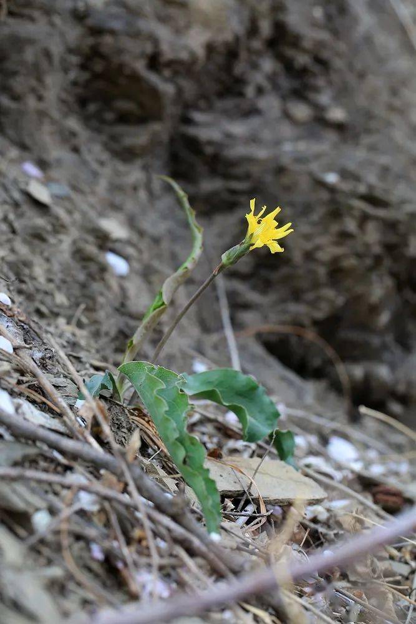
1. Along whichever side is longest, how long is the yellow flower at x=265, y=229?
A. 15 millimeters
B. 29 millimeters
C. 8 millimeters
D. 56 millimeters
B.
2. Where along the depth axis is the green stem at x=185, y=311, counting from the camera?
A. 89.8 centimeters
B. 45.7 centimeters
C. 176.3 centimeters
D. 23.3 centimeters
B.
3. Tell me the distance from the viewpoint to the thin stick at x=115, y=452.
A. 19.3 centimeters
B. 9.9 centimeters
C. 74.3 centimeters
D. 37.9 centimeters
D.
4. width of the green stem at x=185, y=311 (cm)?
0.2 centimeters
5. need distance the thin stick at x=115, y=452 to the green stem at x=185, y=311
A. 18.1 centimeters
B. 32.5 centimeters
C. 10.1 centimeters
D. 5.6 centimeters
C.
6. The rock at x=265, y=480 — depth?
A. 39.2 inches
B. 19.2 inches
B.
